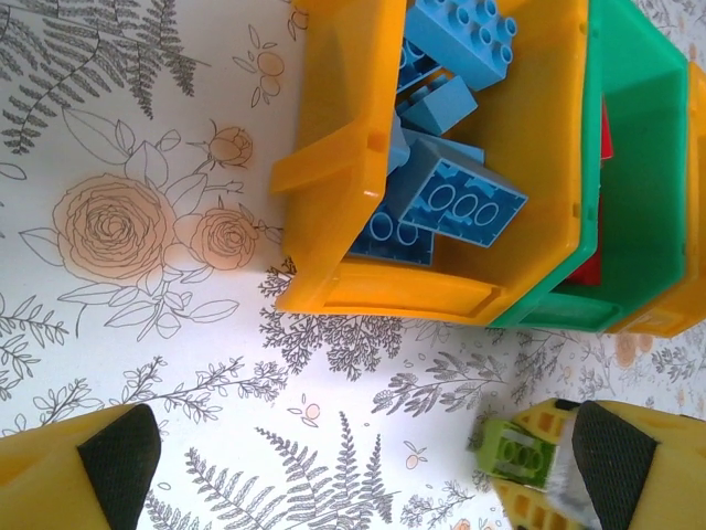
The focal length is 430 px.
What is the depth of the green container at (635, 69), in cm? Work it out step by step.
Actual size ≈ 18.2 cm
Edges: (579, 329), (667, 39)
Size in pixels = √((667 - 579)² + (329 - 39)²) = 303 px
Distance from the camera = focal length · actual size / size in pixels = 430 · 18.2 / 303 = 25.8 cm
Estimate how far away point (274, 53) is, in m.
0.197
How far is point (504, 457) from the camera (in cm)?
25.8
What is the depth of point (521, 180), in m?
0.214
